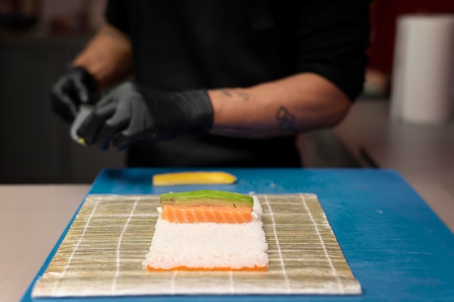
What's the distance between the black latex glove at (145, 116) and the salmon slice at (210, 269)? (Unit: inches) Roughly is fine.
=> 12 inches
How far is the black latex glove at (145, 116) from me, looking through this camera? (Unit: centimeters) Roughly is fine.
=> 113 centimeters
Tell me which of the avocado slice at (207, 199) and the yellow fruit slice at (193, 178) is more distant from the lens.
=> The yellow fruit slice
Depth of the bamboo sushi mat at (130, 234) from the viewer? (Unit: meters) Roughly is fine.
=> 0.97 meters
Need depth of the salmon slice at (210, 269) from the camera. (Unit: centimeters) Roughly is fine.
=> 89 centimeters
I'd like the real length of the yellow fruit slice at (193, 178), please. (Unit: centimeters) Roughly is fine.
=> 11 centimeters
